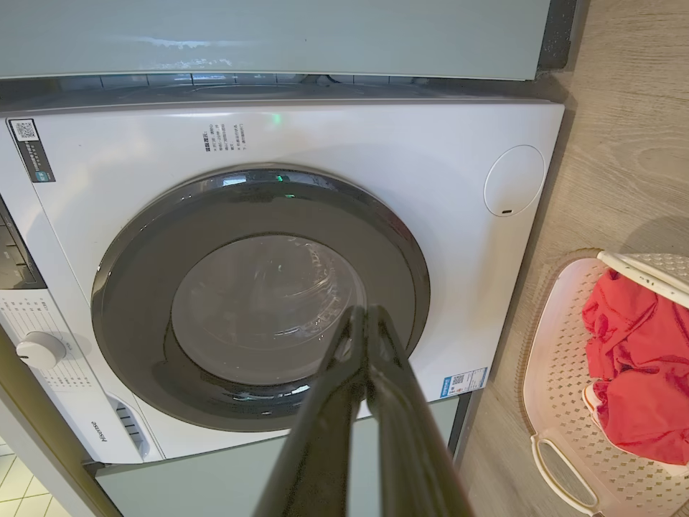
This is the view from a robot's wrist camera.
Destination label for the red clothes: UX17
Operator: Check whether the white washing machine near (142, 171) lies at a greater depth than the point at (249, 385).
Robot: No
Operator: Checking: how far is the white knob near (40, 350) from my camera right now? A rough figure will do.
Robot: It's about 19 inches away.
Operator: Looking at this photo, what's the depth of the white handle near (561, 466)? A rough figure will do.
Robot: Roughly 18 inches.
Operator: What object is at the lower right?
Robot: Laundry basket with red fabric
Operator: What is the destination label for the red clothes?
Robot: The destination label for the red clothes is UX17.
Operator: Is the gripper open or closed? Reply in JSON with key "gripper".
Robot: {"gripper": "closed"}
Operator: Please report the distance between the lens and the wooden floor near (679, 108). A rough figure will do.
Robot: It's roughly 15 inches from the lens.
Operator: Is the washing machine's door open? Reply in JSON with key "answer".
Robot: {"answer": "no"}
